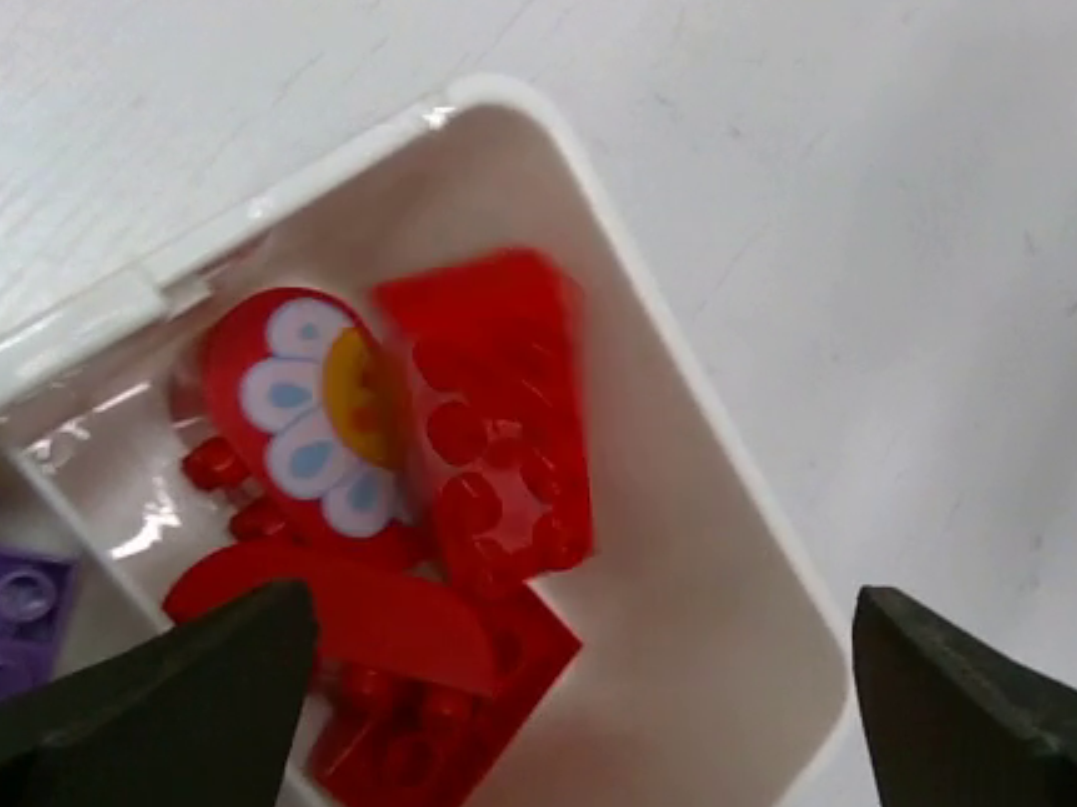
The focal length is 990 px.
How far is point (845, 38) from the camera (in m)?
0.336
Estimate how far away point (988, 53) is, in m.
0.381
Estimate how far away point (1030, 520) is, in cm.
39.2
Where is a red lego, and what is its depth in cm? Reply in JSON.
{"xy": [486, 351], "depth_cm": 17.8}
